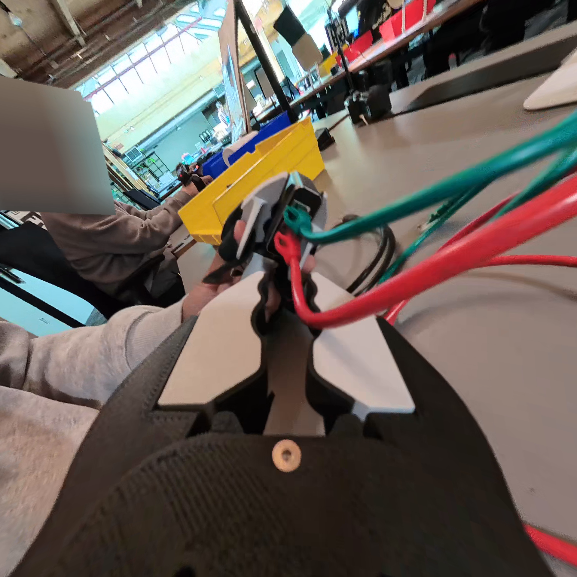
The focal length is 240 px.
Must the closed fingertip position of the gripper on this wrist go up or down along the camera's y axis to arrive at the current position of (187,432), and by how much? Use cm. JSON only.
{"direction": "down", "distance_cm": 4.2}

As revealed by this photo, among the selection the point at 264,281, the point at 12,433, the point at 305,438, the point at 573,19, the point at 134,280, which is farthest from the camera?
the point at 573,19

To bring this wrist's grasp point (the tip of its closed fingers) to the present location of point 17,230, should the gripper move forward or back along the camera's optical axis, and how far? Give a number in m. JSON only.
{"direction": "forward", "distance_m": 0.853}

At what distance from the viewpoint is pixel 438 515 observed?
4.3 centimetres

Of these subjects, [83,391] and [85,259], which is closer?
[83,391]

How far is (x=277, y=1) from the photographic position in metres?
4.931

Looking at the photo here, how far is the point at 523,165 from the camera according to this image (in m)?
0.061

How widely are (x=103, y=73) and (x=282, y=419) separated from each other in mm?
7399

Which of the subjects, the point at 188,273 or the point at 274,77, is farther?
the point at 274,77

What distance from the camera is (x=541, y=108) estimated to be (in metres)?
0.277

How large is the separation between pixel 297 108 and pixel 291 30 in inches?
30.58

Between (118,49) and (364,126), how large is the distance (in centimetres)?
644.3

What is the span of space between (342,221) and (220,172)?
78.4cm

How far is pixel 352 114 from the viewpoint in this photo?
0.648 metres

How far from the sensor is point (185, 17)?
189.70 inches

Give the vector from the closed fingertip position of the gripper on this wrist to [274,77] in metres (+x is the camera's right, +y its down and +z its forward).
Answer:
(-0.078, -1.202, 1.242)

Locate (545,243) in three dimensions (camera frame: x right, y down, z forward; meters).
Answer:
(0.182, -0.032, 0.171)

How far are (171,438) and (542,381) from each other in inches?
6.78

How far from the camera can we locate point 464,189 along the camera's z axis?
2.57 inches

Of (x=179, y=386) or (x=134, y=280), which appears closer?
(x=179, y=386)

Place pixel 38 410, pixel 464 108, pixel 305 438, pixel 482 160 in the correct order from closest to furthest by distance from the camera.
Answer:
pixel 305 438
pixel 38 410
pixel 482 160
pixel 464 108

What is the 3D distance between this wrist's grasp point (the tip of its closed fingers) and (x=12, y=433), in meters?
0.278

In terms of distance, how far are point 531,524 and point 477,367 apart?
2.67 inches

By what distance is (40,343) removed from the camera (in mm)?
293

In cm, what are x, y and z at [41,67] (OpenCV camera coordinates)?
(-416.3, -372.3, 407.2)

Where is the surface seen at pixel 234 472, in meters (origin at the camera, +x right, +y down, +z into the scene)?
(-0.011, 0.036, 0.048)

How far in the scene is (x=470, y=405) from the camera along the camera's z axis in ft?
0.437
